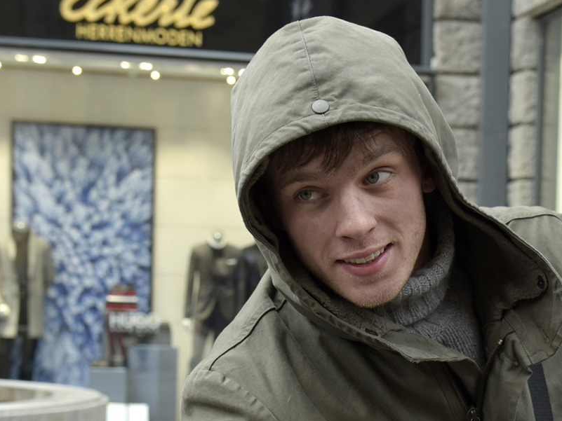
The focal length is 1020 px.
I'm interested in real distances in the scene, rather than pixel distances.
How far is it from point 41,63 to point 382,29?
2.82 m

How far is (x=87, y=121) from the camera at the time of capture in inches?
365

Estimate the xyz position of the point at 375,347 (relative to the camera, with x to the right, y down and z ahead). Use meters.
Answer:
(0.17, 0.24, 1.77)

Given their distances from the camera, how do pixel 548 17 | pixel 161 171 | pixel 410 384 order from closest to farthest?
pixel 410 384 → pixel 548 17 → pixel 161 171

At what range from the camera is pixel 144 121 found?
364 inches

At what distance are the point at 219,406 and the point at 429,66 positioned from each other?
688cm

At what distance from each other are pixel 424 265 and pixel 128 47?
22.3 feet

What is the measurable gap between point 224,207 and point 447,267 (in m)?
7.32

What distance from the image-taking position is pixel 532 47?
8.06 meters

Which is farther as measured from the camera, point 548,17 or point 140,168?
point 140,168

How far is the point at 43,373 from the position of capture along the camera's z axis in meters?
9.22

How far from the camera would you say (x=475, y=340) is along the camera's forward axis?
1.91 meters

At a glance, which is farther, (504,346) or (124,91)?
(124,91)

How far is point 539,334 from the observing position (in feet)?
5.86

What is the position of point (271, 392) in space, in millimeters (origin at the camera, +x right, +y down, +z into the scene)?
(-16, 313, 1741)

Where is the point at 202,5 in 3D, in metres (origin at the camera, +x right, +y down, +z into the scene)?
(-0.62, -1.65, 8.45)

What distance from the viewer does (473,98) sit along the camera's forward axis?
27.3 ft

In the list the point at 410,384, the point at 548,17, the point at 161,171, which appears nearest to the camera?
the point at 410,384

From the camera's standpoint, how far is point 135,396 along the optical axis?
29.3 ft

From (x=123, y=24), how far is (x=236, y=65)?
94cm

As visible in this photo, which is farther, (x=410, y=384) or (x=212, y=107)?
(x=212, y=107)

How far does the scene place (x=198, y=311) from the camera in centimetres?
903

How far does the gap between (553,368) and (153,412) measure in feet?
24.3
